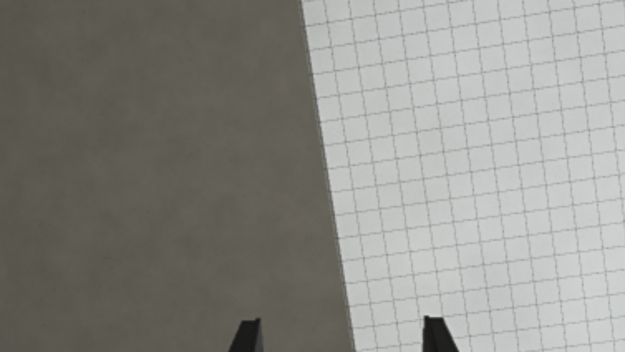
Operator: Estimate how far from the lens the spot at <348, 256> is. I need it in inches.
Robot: 11.1in
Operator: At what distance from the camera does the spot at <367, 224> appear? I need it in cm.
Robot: 28.1cm
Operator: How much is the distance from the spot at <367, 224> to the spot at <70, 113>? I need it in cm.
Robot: 94.9cm
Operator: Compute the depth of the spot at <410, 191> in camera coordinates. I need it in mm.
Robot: 277mm
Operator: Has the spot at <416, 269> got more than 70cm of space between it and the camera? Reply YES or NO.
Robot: NO
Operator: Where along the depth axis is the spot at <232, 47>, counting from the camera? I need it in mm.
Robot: 1069mm
